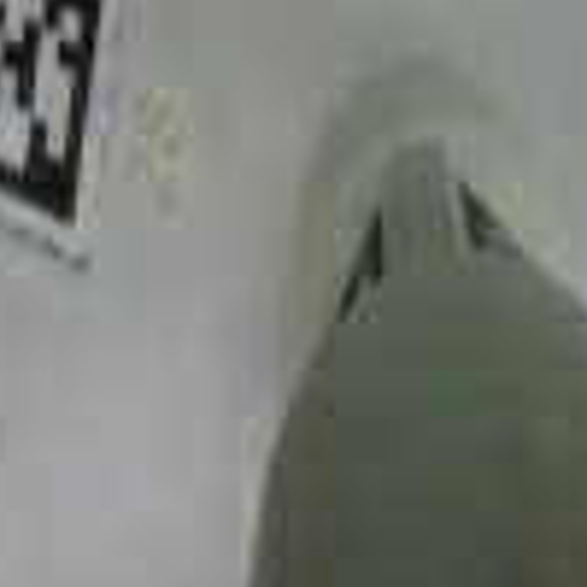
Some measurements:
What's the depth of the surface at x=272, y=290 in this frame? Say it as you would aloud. Fifteen centimetres
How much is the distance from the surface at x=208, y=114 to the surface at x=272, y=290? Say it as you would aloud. Two centimetres
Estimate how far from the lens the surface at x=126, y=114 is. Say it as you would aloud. Fifteen centimetres
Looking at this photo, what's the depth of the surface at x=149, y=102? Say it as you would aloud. Fifteen centimetres
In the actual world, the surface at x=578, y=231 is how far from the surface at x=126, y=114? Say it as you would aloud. Seven centimetres
